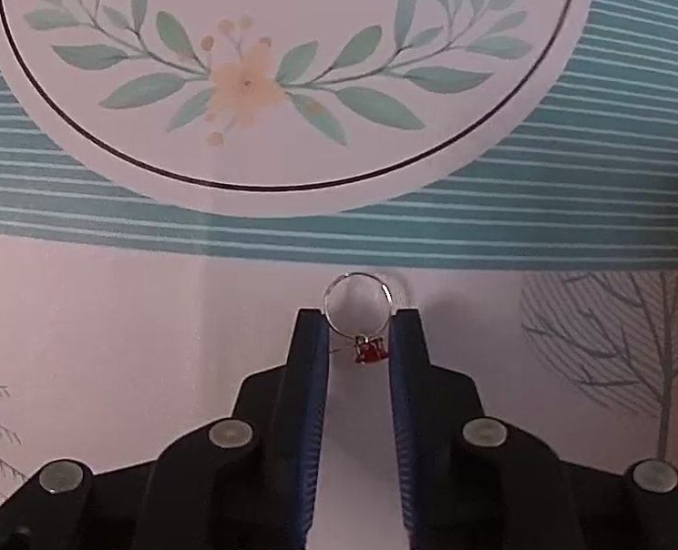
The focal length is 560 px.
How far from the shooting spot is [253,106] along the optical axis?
0.464ft

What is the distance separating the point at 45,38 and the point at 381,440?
148mm

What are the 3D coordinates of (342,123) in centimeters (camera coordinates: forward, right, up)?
(14.3, 0.1, 4.0)

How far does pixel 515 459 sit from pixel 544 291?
8.1cm

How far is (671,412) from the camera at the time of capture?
0.497 feet

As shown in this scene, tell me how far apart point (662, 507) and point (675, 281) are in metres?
0.11

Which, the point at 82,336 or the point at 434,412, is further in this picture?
the point at 82,336

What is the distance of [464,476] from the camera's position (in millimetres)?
79

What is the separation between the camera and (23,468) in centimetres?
14.1

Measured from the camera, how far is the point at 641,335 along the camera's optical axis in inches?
5.90

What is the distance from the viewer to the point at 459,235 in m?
0.14

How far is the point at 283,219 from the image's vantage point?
0.468 ft

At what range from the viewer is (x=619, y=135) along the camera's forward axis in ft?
0.48

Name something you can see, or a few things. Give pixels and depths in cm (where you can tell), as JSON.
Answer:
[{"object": "tabletop", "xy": [10, 329], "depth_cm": 13.9}, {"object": "silver ring", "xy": [360, 306]}]

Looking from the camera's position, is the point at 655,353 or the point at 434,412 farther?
the point at 655,353

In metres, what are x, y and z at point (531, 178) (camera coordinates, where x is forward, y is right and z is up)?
(0.146, 0.053, 0.026)

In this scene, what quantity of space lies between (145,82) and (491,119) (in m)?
0.10
